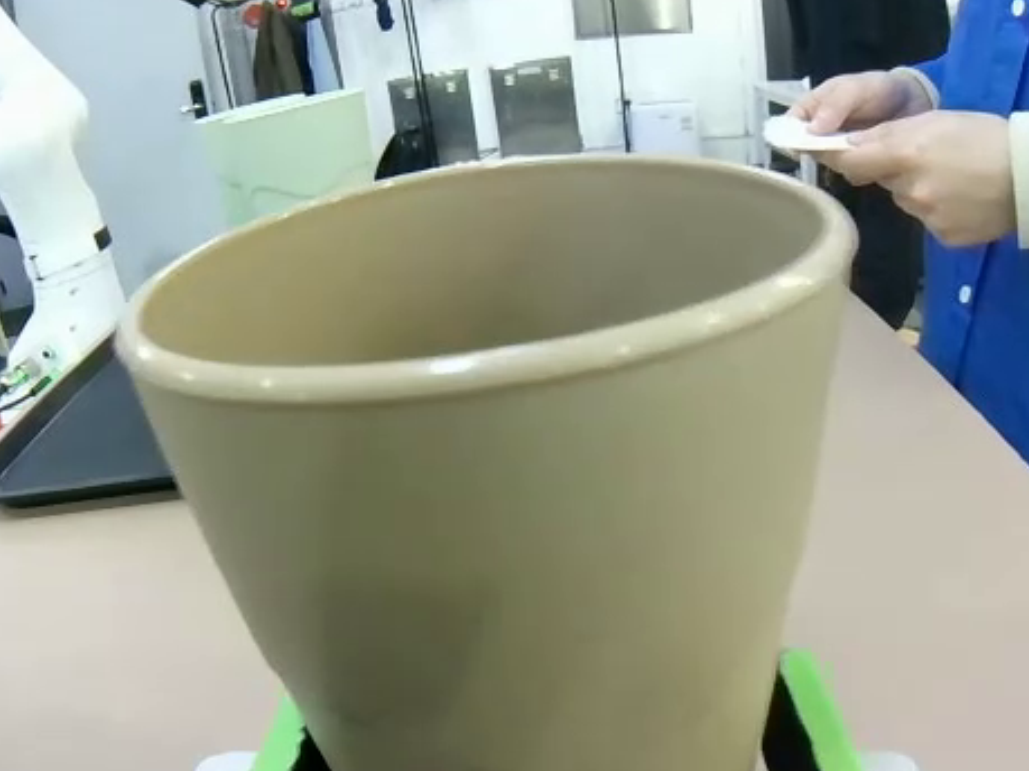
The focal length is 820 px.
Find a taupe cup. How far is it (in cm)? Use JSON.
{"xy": [485, 417], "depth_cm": 5.7}
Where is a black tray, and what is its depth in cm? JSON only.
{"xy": [81, 444], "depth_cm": 43.2}
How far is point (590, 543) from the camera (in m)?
0.065
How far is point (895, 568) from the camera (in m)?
0.262
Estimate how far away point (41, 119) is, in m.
0.730
